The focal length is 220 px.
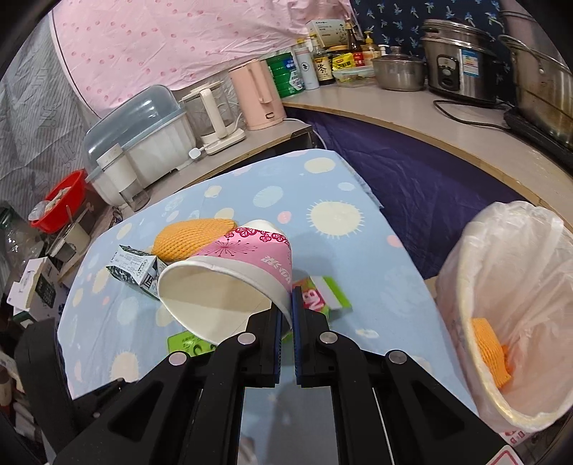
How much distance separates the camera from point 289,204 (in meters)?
0.301

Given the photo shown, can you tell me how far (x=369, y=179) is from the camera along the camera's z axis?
2.076 feet

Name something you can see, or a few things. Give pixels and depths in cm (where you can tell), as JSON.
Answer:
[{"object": "dish rack", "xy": [143, 132], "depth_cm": 48.7}, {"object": "red basin", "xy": [61, 200]}, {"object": "pink flowered paper cup", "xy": [247, 265], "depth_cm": 10.5}, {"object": "white bag", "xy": [509, 286]}]

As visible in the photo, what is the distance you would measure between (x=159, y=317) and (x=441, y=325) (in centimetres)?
30.7

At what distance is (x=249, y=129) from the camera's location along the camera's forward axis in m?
0.698

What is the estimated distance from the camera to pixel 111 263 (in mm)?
256

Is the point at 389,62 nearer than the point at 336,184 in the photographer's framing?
No

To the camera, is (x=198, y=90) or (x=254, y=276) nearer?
(x=254, y=276)

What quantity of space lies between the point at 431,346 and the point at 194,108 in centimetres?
79.1

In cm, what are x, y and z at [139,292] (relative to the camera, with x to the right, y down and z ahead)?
(-21.8, 7.6, 26.7)

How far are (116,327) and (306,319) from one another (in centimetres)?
30.4

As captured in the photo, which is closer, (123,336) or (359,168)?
(123,336)

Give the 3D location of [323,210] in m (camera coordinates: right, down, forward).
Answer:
(0.045, -0.038, 0.280)

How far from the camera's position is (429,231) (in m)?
0.508

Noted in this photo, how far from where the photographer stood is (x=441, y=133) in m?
0.288

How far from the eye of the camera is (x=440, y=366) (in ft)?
0.426

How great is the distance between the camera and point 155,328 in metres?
0.219

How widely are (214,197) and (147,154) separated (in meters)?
0.390
